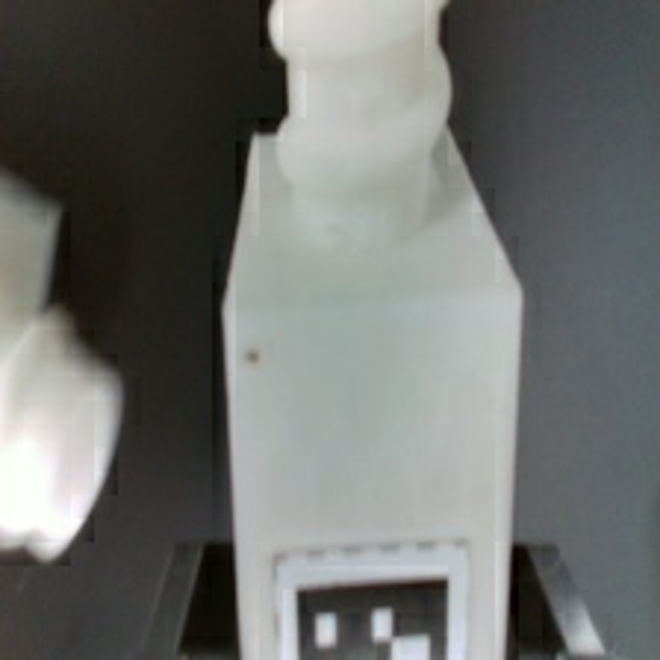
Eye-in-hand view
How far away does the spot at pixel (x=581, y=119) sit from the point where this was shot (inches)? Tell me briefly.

The camera is 4.8 inches from the spot at pixel (x=581, y=119).

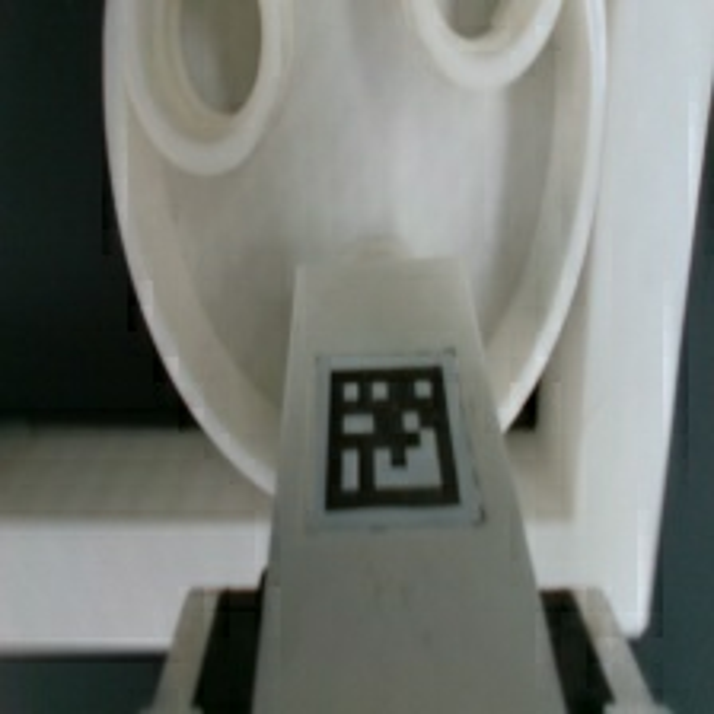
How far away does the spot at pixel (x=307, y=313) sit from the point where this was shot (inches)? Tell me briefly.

The camera is 3.7 inches from the spot at pixel (x=307, y=313).

